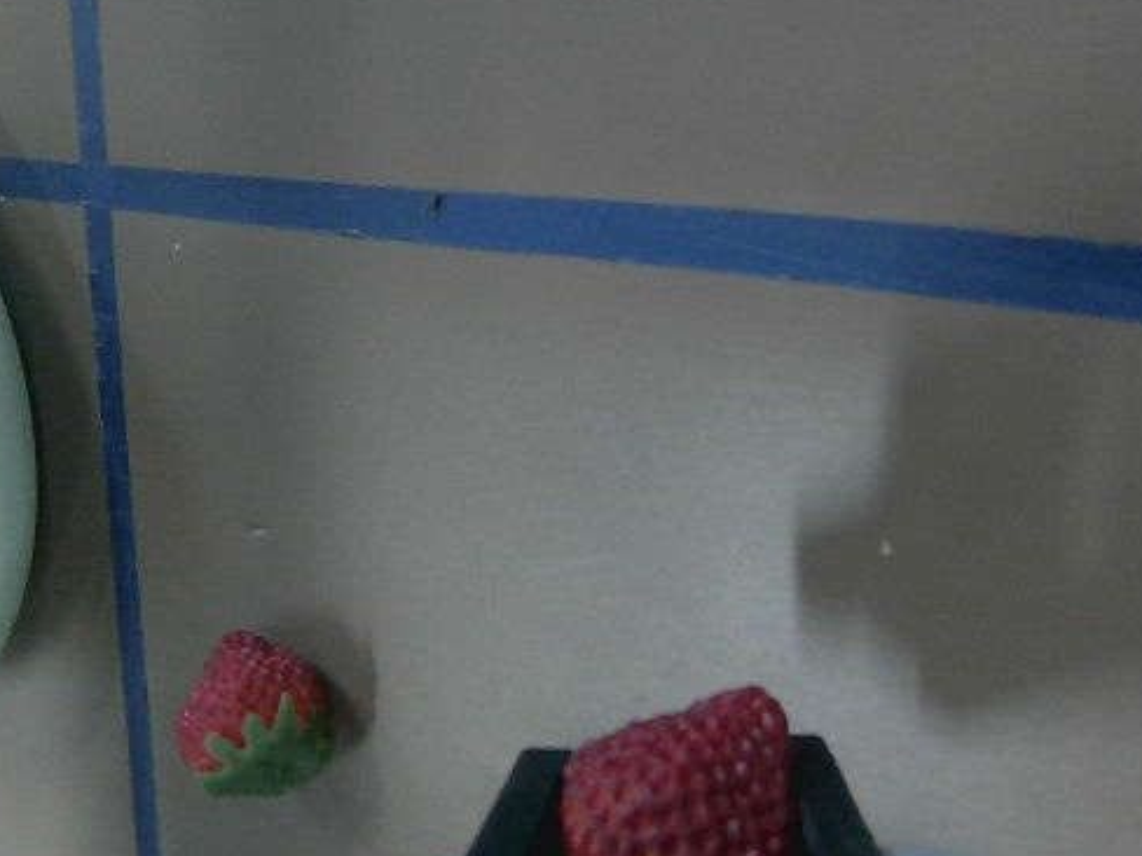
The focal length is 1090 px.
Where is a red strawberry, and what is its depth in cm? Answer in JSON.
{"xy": [253, 735], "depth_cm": 22.2}
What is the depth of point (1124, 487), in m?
0.146
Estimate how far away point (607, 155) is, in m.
0.178
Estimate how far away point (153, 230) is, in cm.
24.2
